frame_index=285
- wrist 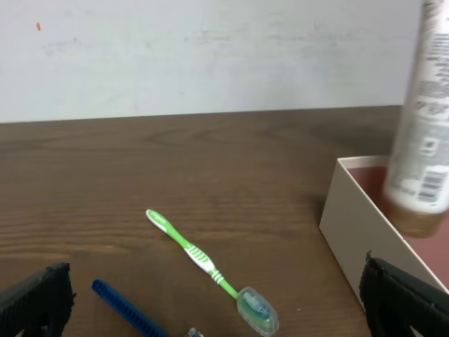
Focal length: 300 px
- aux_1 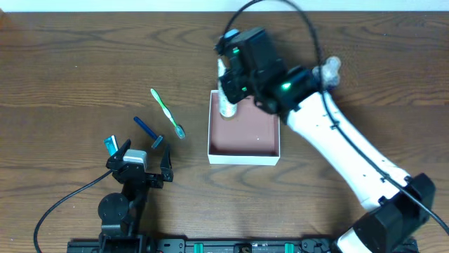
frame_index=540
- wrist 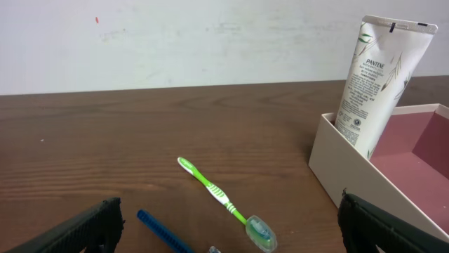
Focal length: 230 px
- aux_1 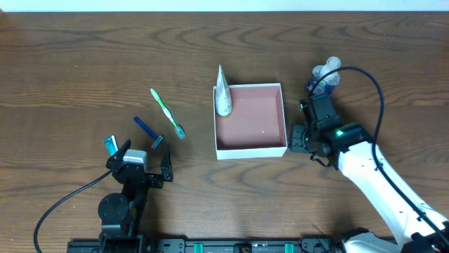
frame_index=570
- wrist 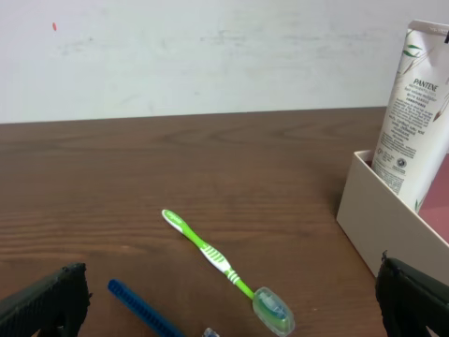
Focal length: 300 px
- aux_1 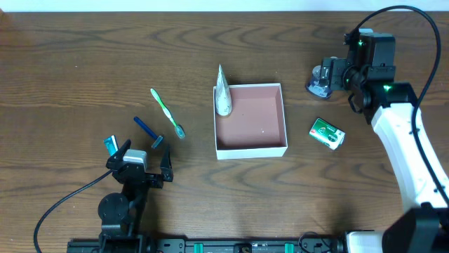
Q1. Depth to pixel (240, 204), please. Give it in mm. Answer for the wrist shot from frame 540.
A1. I'd say 293 millimetres.

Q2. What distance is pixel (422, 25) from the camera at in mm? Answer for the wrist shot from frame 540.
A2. Around 186 millimetres.

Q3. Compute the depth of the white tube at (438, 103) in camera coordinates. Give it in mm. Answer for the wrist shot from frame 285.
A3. Maybe 217 millimetres.

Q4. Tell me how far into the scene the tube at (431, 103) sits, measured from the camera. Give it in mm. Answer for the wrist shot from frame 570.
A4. I'd estimate 221 millimetres.

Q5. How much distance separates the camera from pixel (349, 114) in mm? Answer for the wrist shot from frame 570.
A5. Its depth is about 609 millimetres.

